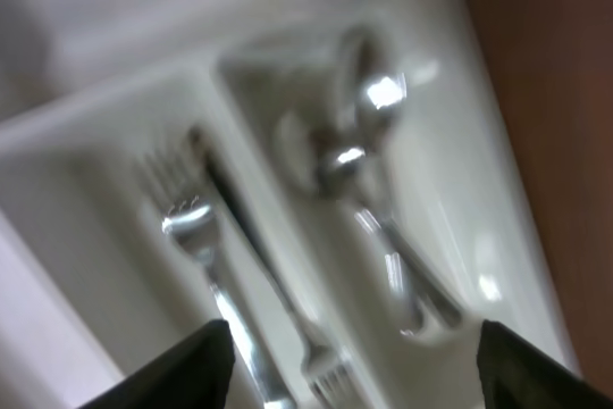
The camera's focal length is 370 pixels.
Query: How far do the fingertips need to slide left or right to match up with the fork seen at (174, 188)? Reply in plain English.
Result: 10.0 cm left, more or less.
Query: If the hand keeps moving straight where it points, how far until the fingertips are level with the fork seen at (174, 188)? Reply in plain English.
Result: Approx. 11.8 cm.
